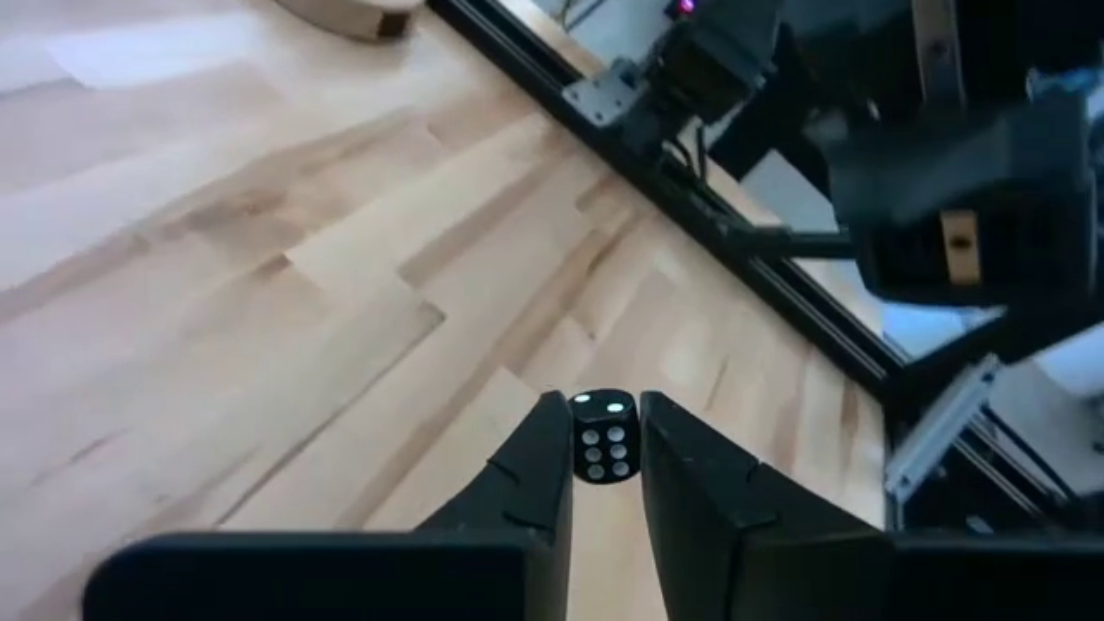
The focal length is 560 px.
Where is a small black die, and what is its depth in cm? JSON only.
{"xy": [604, 407], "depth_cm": 10.3}
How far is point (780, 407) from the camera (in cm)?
46.1
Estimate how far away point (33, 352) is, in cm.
22.1
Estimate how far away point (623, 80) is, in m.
0.60
